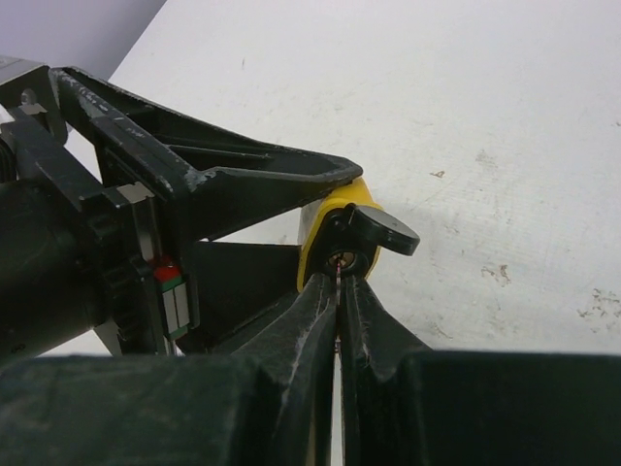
**Question:** Measure how much further back pixel (363, 185) is relative to pixel (81, 316). Report lengths in cm. A rough figure will do.
**Answer:** 4

**Question:** Measure how much further back pixel (221, 328) is relative to pixel (41, 232). Report lengths in cm. A rough figure will do.
**Answer:** 4

**Question:** Measure how much further back pixel (412, 124) is relative to pixel (559, 134). Report lengths in cm. A rough figure will do.
**Answer:** 5

**Question:** How far is pixel (473, 194) from me, looking through this camera in cm? A rough figure will do.
**Answer:** 32

